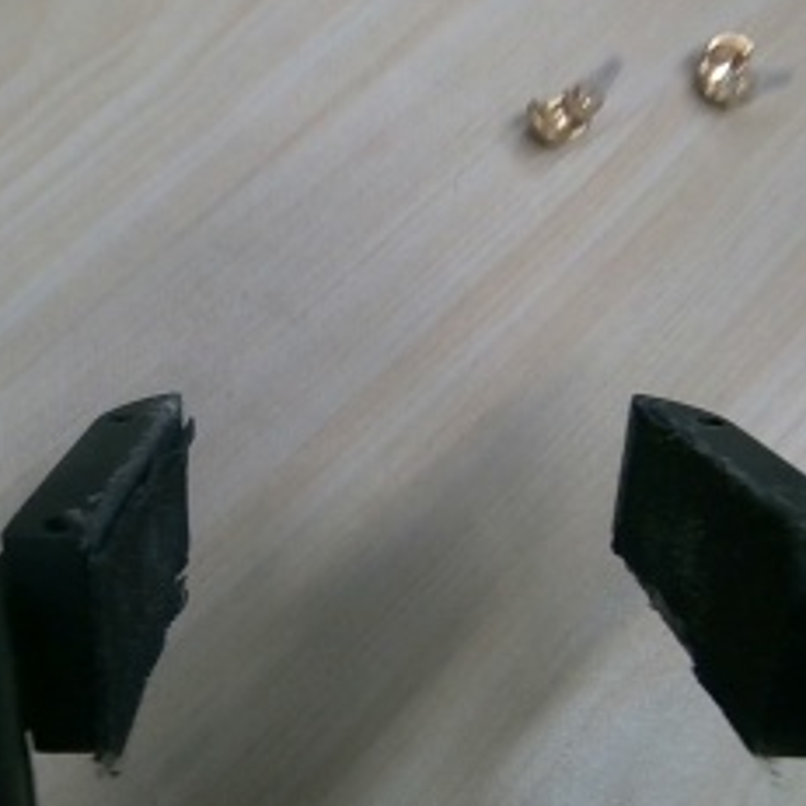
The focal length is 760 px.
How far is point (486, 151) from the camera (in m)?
0.15
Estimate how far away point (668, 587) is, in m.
0.09
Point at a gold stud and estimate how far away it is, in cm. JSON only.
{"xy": [727, 78], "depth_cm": 15.1}
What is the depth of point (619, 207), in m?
0.15
